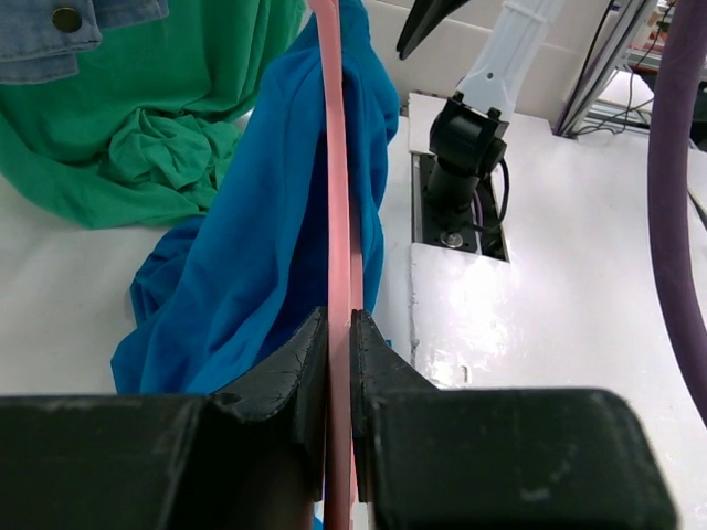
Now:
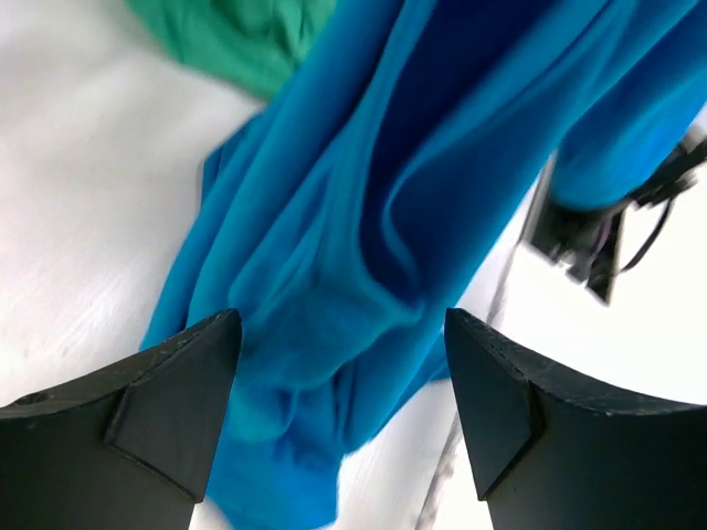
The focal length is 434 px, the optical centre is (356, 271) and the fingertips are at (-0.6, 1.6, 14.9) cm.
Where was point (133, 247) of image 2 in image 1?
[94, 375]
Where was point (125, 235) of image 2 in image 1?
[88, 368]
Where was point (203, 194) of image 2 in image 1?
[136, 311]
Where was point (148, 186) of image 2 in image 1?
[96, 324]
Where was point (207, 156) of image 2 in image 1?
[131, 282]
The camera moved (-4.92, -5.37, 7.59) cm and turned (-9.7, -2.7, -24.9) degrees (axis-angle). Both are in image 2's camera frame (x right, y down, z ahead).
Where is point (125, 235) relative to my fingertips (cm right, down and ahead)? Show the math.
In image 1: (88, 368)
Lens distortion: small
Without the rotation = (88, 368) rotated by (9.7, 2.7, 24.9) degrees = (115, 181)
Disparity in y = 181 − 235 = -54 px
Pixels from centre = 181 − 271 = -90 px
Depth = (focal length × move down − pixels from centre × move ahead) / disparity = (434 × (-5.37) − (-90) × 7.59) / (-54) = (-2330.58 − (-683.1)) / (-54) = -1647.48 / (-54) = 30.5 cm
Right of the camera ≈ -16.4 cm
Down from the camera ≈ -2.5 cm
From the fingertips = (right, down, depth) − fingertips = (-16.4, -2.5, 30.5) − (-0.6, 1.6, 14.9) = (-15.8, -4.1, 15.6) cm
Would closing now pinch that exact spot? no
